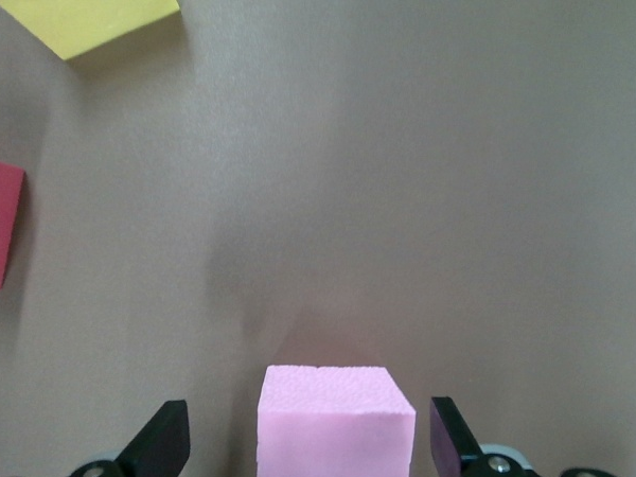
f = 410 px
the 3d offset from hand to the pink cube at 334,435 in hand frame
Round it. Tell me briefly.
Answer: The pink cube at 334,435 is 0.01 meters right, 0.00 meters down and 0.02 meters back.
